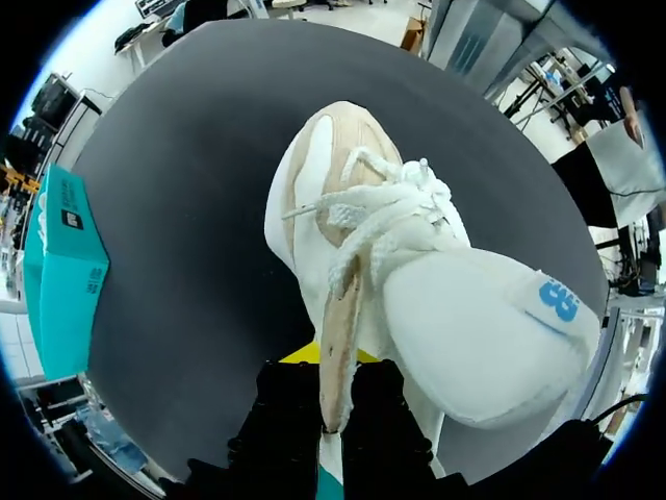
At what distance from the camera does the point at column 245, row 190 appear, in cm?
23.6 cm.
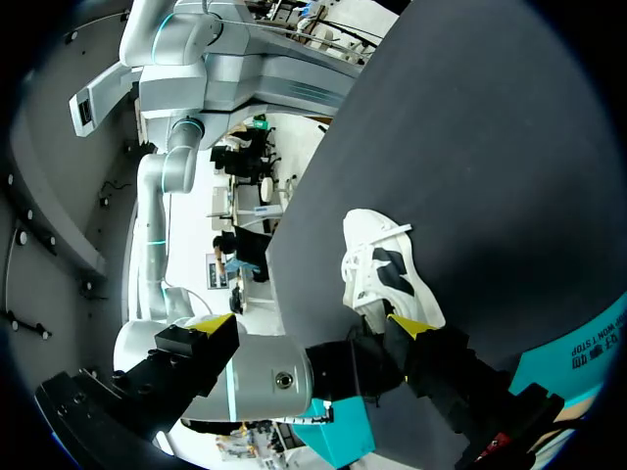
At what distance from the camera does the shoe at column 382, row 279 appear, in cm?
29.3 cm.
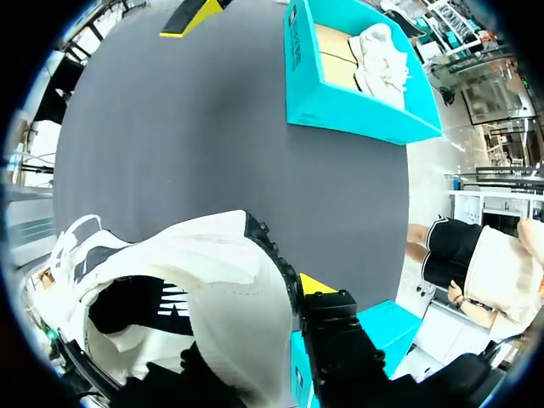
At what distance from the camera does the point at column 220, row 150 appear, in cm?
27.1 cm.
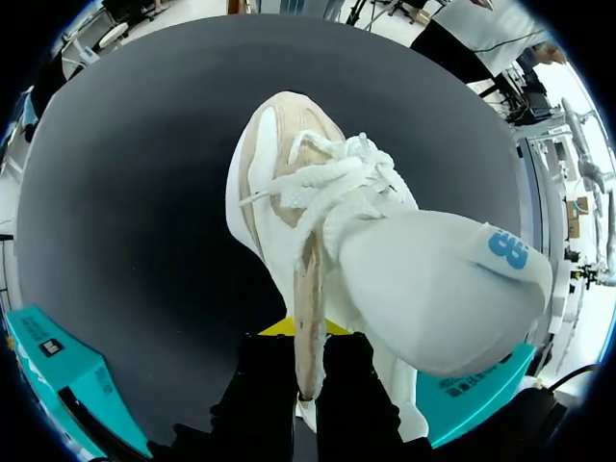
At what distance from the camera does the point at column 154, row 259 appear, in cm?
18.2 cm.
